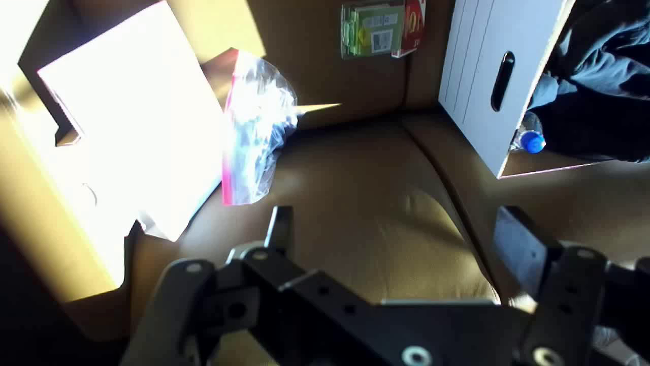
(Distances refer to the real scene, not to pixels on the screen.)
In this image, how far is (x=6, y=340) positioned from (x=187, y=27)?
61.8 centimetres

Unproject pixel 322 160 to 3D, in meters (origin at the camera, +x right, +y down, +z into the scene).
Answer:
(-0.010, -0.048, 0.767)

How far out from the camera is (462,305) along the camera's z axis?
0.10 metres

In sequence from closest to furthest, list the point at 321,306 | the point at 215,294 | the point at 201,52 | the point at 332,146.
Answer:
the point at 321,306
the point at 215,294
the point at 201,52
the point at 332,146

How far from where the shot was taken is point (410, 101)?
2.797 ft

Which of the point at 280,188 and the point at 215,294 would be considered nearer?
the point at 215,294

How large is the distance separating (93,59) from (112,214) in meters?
0.22

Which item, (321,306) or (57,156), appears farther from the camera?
(57,156)

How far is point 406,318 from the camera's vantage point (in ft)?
0.30

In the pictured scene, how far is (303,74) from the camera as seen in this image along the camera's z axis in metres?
0.70

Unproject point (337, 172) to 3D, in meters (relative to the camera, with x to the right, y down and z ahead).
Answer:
(0.021, -0.022, 0.735)

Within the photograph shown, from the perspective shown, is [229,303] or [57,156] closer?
[229,303]

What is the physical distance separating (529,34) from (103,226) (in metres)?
0.66

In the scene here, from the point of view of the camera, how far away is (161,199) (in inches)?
22.80

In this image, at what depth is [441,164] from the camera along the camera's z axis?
0.77 meters

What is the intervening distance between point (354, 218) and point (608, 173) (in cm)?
48.5

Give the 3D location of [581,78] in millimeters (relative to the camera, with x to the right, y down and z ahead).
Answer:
(413, -172, 606)

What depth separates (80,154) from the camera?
1.571 feet

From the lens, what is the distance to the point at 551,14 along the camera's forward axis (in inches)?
18.68

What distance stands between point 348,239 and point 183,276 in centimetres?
54.3

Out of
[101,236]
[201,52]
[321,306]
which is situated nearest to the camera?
[321,306]

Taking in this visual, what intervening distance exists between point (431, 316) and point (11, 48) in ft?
1.72

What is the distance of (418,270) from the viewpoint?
2.004 ft
